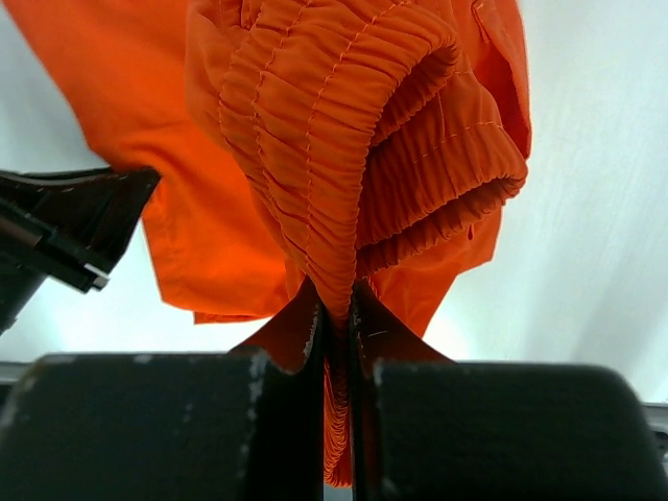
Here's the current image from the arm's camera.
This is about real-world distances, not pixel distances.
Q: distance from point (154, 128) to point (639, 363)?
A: 50.1 centimetres
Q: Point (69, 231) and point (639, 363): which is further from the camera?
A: Point (639, 363)
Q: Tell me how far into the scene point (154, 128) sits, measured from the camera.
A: 29.5 centimetres
